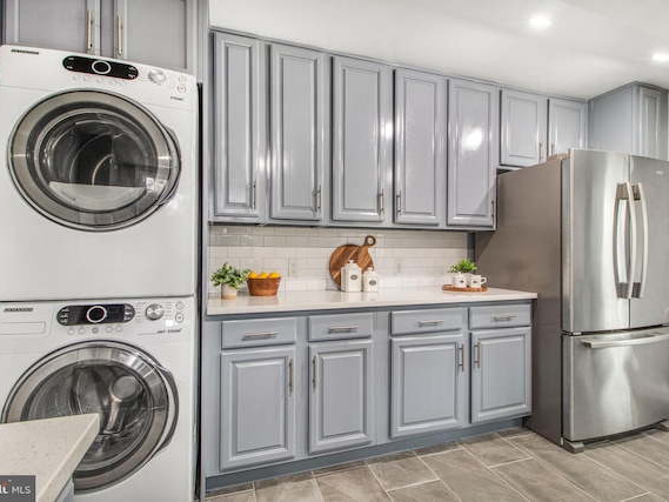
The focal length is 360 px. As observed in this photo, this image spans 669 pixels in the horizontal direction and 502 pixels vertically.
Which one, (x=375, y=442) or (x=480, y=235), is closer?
(x=375, y=442)

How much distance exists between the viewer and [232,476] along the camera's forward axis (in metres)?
1.92

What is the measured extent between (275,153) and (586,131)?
2735 mm

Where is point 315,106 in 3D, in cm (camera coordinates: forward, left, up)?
(232, 12, 93)

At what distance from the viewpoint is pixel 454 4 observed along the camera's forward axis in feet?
6.26

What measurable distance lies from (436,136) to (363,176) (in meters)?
0.67

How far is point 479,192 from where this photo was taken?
9.16 feet

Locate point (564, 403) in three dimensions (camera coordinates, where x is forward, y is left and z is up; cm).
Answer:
(231, -145, -97)

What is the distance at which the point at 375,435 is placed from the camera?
2136 millimetres

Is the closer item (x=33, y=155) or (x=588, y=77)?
(x=33, y=155)

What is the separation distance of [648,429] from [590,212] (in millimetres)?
1635

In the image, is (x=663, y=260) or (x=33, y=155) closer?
(x=33, y=155)

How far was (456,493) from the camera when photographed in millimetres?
1872

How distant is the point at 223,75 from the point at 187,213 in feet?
3.47

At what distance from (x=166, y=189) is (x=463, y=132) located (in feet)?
7.11

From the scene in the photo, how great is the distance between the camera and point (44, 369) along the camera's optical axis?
1.31m

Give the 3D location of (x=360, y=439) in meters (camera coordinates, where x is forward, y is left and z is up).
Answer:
(2.09, -0.15, -1.08)

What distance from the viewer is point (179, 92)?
1516 mm

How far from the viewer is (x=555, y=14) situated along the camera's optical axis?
6.51 ft

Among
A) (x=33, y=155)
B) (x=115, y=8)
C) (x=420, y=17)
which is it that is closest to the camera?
(x=33, y=155)

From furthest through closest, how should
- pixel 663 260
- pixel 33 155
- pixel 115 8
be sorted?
pixel 663 260, pixel 115 8, pixel 33 155

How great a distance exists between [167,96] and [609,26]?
7.95 feet

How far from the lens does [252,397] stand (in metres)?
1.88
